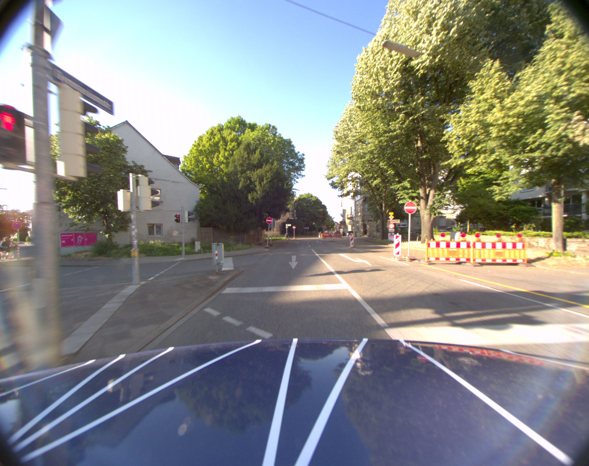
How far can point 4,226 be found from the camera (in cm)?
4062

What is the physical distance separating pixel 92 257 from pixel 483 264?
22.6 metres

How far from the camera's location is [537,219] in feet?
81.0

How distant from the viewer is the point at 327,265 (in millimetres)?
9967

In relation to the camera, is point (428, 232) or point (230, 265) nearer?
point (230, 265)

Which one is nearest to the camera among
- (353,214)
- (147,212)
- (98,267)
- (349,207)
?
(147,212)

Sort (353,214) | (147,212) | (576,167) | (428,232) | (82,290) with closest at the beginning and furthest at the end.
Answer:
1. (147,212)
2. (82,290)
3. (576,167)
4. (428,232)
5. (353,214)

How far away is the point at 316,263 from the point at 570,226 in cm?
2621

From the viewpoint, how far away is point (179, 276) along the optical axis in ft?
28.0

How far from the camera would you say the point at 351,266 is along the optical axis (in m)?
9.52

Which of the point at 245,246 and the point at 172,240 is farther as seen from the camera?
the point at 172,240

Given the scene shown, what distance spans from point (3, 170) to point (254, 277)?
20.4ft

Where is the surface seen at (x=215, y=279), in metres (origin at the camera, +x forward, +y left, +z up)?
(7.23, 2.81, -1.53)

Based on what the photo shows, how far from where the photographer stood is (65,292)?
646 cm

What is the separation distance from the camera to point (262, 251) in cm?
1724

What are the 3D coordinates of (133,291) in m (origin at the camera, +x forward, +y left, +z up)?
(5.93, 4.65, -1.62)

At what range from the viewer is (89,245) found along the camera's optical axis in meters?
16.5

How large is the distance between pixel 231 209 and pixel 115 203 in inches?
529

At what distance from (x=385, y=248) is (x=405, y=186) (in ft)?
19.0

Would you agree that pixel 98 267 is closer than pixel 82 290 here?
No

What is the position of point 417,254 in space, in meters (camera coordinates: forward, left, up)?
(14.28, -8.40, -1.30)

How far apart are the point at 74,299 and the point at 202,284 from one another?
3.09 m

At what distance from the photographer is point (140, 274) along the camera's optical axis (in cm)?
923
